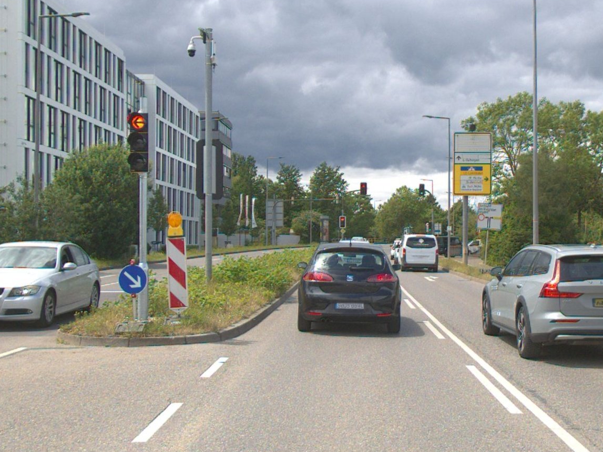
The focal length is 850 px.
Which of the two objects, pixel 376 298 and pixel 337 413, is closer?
pixel 337 413

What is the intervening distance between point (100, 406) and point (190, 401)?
2.65 ft

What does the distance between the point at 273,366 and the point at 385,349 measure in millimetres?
2187

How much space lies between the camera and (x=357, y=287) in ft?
43.8

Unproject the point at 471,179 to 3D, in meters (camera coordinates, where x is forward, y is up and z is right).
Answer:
(48.70, 2.57, 9.83)

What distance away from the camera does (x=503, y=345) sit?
12410mm

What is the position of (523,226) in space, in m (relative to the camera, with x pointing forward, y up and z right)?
(64.22, 0.00, 17.06)

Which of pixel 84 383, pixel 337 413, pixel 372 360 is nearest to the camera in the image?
pixel 337 413

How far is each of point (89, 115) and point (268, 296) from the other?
199ft

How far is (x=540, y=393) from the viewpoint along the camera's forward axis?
27.5 ft

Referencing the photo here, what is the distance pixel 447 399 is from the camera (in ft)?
26.6

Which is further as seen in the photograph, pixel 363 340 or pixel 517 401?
pixel 363 340

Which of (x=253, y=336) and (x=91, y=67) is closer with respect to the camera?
(x=253, y=336)

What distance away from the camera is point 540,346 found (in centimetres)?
1069

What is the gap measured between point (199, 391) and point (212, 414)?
3.87 ft

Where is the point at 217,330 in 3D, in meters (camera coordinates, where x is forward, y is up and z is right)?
(12.68, -1.48, -1.23)

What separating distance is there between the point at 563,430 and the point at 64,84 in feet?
218

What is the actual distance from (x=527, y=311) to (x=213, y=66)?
1196cm

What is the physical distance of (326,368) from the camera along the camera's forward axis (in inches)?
398

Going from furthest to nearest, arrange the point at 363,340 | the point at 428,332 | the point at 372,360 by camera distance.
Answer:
the point at 428,332 > the point at 363,340 > the point at 372,360

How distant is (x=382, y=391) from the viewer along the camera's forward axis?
8.68 m

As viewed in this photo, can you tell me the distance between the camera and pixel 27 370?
33.2 feet

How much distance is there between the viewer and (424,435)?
6.72 metres
